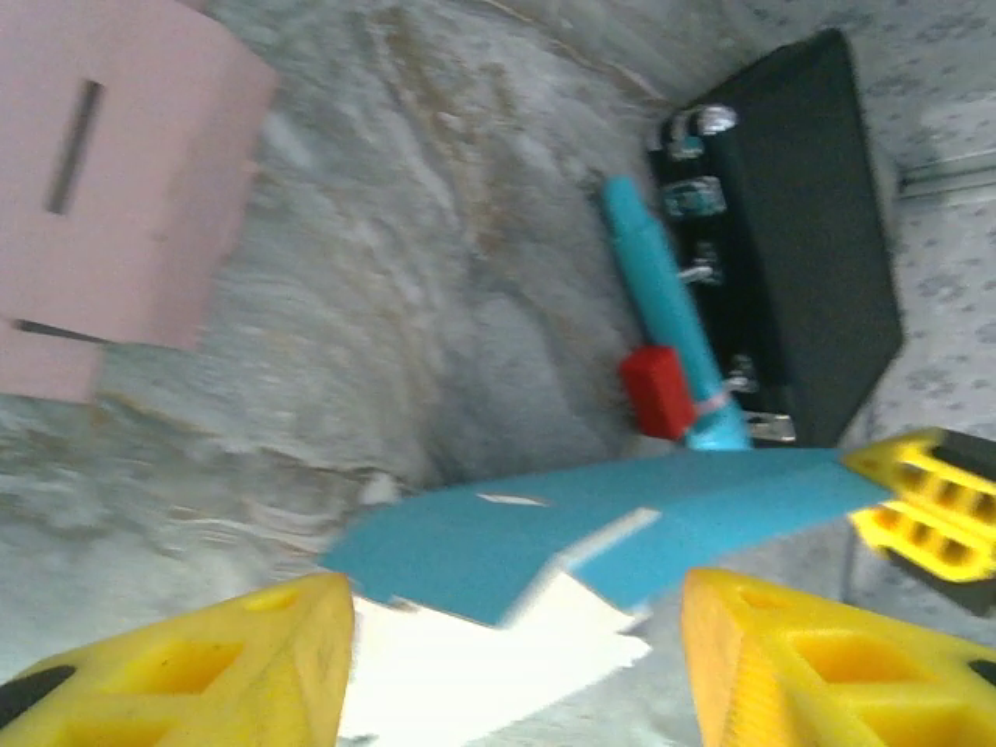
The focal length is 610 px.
| the small red block at (657, 391) distance from fingertips (inches) | 13.1 |
| forward gap from the jaw tips along the gripper's pointing direction to the blue tube at (654, 312) (inches) | 12.9 |
| three-part gripper move to the pink sheet at (117, 173) (inches; positive means right and down and forward) | (-5.8, -1.7, 6.5) |
| distance from fingertips to the black case at (794, 218) (inches) | 16.8 |
